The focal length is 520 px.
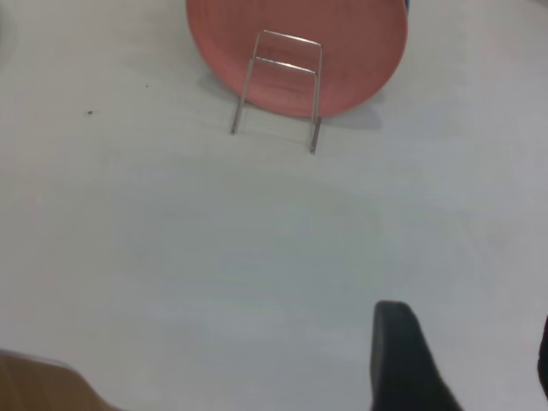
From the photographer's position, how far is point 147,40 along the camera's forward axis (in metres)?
0.59

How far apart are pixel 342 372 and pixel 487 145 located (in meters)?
0.30

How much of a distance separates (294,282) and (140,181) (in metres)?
0.17

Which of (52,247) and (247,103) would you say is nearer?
(52,247)

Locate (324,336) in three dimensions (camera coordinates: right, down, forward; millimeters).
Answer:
(46, 105, 436)

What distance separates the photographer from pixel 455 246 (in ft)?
1.62

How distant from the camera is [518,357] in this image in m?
0.44

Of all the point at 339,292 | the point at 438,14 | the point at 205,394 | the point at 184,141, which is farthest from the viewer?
the point at 438,14

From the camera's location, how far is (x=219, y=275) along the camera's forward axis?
45.5cm

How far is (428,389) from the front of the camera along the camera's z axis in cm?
8.8

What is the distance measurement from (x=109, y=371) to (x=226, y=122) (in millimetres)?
267

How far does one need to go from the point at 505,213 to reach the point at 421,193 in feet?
0.27

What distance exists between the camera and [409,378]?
0.09 metres

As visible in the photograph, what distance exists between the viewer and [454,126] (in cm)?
57.0

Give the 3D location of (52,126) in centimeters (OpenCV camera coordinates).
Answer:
(-21.4, -8.3, 51.9)

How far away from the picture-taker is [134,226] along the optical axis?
1.545ft

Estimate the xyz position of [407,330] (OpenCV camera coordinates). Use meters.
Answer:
(0.029, 0.025, 0.109)

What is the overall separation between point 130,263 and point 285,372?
161mm

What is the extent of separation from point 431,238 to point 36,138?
391mm

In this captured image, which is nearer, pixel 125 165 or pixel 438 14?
pixel 125 165

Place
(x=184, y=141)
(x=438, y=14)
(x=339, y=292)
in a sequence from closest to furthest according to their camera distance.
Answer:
(x=339, y=292)
(x=184, y=141)
(x=438, y=14)

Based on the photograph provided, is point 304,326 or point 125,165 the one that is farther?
point 125,165

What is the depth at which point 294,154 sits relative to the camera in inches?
20.86
